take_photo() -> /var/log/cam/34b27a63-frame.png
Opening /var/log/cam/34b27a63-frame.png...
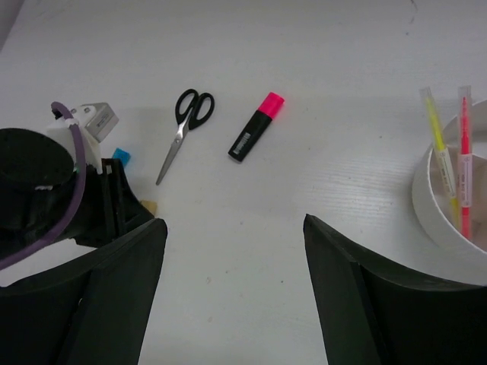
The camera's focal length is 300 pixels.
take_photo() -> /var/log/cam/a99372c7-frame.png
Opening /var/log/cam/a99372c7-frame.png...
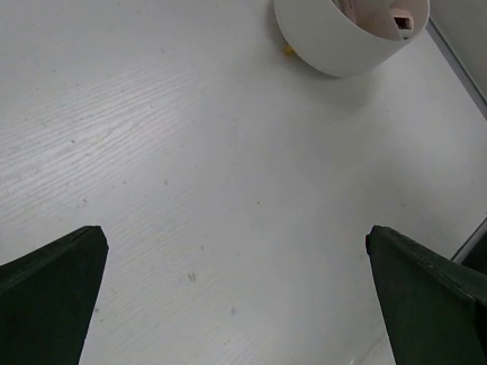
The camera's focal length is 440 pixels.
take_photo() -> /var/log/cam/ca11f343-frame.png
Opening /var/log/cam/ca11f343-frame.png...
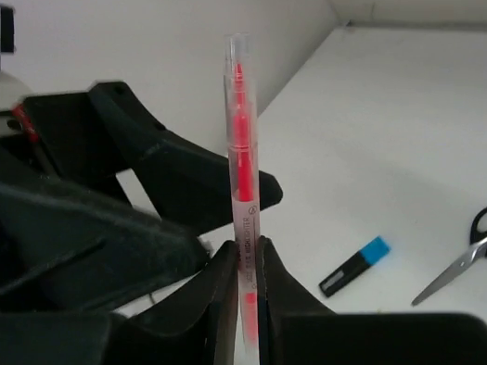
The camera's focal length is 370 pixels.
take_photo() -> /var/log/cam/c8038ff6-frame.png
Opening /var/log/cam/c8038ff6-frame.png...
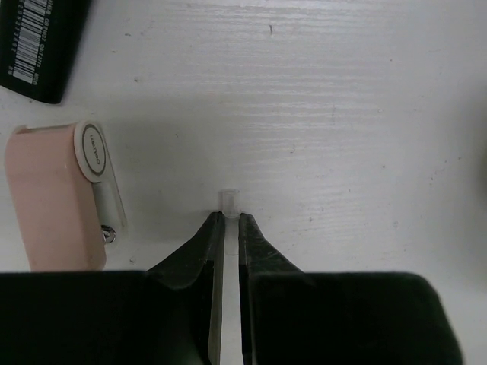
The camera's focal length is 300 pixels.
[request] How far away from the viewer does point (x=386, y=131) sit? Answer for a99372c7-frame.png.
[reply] about 20.0 inches
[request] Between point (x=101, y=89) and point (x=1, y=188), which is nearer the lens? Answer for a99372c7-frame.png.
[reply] point (x=1, y=188)
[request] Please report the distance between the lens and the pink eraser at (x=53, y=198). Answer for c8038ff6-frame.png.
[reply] about 4.2 inches
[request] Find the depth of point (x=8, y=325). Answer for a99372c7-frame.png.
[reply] about 3.7 inches
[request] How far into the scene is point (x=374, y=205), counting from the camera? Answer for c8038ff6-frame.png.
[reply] about 6.3 inches
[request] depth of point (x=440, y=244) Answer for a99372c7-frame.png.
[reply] about 19.4 inches
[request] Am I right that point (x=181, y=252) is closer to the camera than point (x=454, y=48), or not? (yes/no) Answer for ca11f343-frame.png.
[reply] yes
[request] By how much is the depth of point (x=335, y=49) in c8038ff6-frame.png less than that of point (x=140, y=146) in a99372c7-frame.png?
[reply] 9.9 inches
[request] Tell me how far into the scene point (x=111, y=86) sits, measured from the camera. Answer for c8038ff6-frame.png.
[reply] about 4.9 inches
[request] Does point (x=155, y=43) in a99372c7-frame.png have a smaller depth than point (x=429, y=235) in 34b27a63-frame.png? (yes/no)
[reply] no
